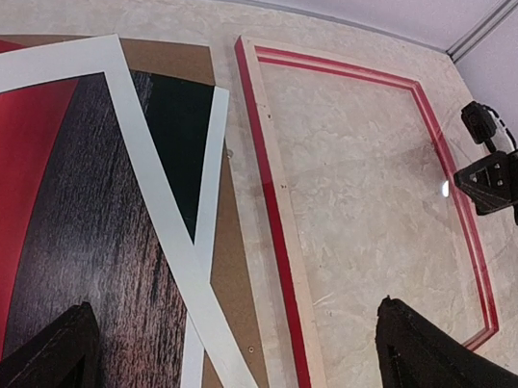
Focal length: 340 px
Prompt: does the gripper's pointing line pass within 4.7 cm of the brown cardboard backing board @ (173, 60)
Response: No.

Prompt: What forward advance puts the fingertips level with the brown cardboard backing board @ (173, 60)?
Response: Roughly 29.9 cm ahead of the tips.

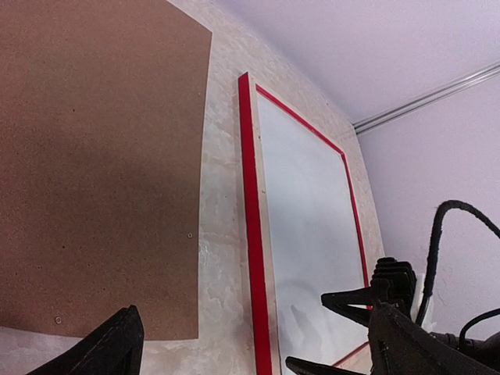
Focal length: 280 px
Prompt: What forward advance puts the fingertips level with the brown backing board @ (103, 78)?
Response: Roughly 17.5 cm ahead of the tips.

